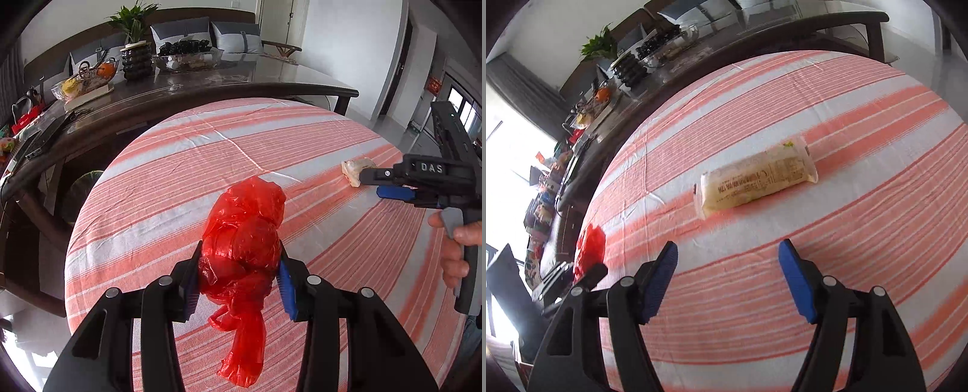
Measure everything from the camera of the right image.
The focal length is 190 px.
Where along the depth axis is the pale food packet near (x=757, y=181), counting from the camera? 13.4 centimetres
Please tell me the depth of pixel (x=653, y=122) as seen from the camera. 31.6 centimetres
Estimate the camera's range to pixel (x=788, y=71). 20.9 centimetres
